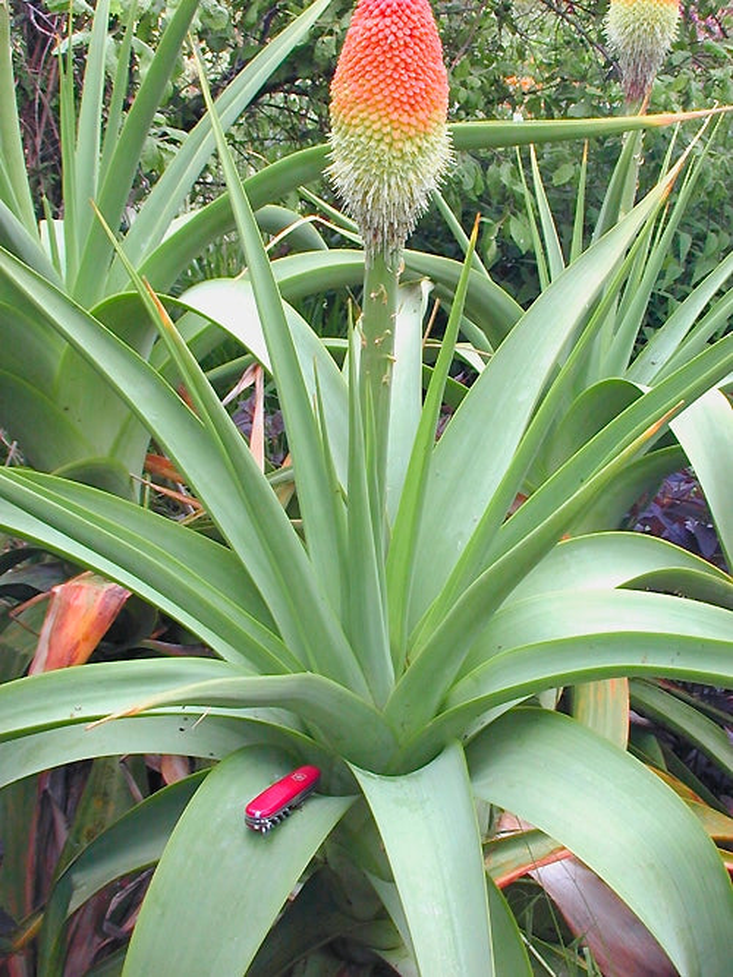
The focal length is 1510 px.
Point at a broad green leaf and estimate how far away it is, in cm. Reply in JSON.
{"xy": [289, 397], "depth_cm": 151.4}
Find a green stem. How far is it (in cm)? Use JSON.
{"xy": [377, 361], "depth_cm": 144.6}
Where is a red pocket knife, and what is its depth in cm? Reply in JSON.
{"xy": [282, 799], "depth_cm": 137.5}
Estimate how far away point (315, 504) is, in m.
1.548
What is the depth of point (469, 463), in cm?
164.6
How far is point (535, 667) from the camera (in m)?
1.415
